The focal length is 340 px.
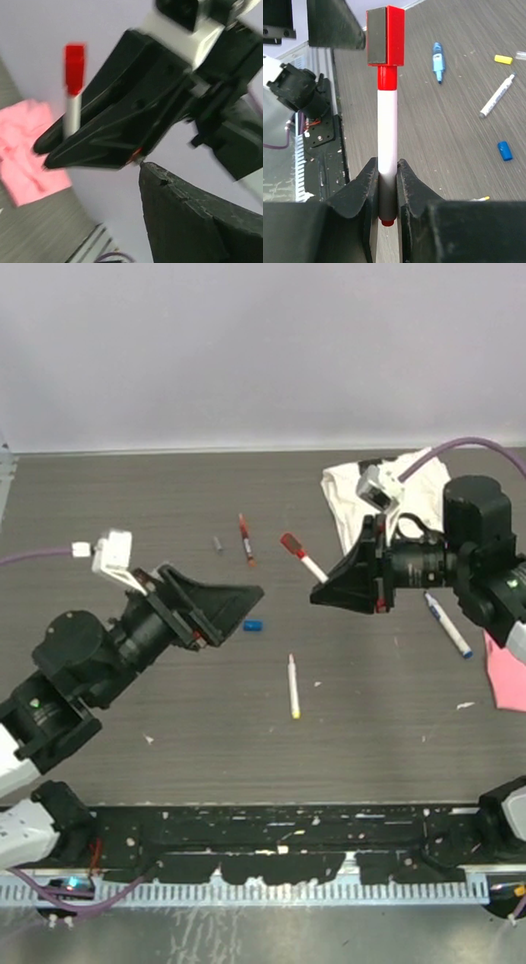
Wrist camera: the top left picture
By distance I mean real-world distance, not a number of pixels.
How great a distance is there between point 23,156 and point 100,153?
458mm

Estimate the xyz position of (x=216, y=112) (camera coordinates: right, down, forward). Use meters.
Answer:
(0.079, -0.019, 0.349)

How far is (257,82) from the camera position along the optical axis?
2.424ft

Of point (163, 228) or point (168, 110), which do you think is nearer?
point (163, 228)

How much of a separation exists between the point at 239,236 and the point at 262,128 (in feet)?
0.970

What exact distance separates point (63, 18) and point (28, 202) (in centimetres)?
45.5

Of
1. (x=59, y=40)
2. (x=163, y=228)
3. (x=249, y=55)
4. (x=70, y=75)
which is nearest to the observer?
(x=163, y=228)

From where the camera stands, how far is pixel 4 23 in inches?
33.21

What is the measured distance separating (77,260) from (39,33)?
54.9cm

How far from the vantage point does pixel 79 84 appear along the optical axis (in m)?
0.191

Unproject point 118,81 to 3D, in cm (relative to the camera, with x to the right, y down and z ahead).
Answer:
(-1.1, -3.8, 26.1)

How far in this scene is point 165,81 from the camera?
0.252 metres

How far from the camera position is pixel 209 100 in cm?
34.4

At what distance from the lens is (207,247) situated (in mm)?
90

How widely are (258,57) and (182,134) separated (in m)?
0.466

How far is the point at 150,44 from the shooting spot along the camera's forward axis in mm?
264

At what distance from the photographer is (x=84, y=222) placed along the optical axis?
2.611 feet

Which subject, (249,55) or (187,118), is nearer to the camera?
(249,55)

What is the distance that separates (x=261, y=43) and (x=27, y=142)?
521mm

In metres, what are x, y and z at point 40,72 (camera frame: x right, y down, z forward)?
(-0.235, -0.155, 0.843)

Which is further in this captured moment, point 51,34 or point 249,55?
point 51,34

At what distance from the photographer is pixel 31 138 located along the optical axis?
0.723m

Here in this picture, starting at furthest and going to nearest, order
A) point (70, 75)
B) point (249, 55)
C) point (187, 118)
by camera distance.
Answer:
point (187, 118), point (249, 55), point (70, 75)
